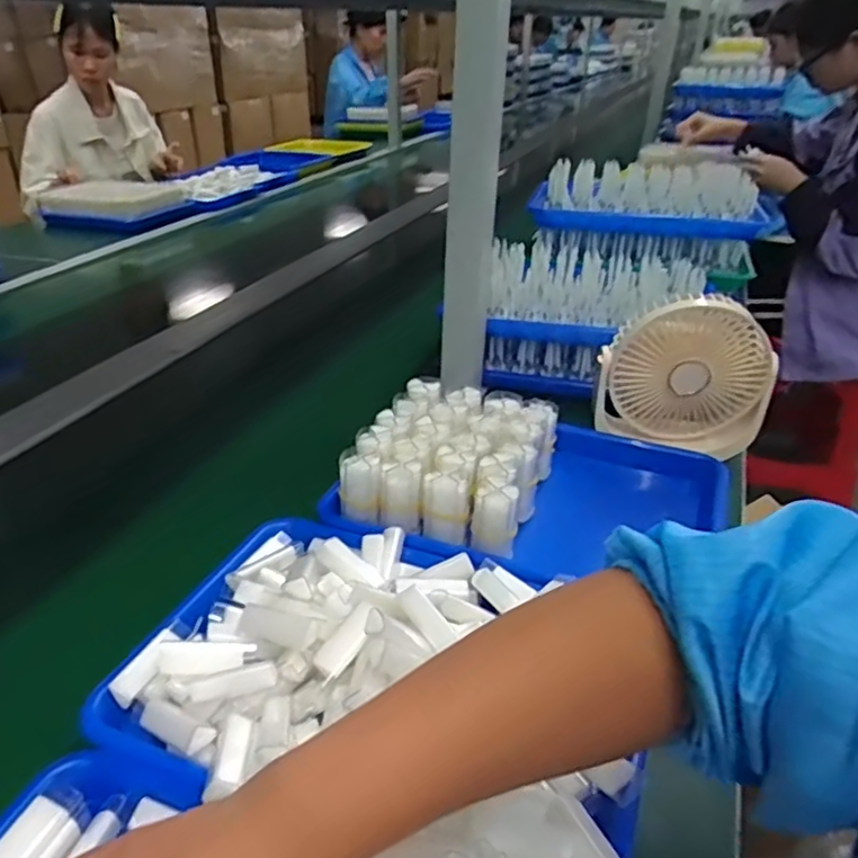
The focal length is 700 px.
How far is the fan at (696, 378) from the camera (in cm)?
69.1
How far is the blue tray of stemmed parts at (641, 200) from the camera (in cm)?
96.8
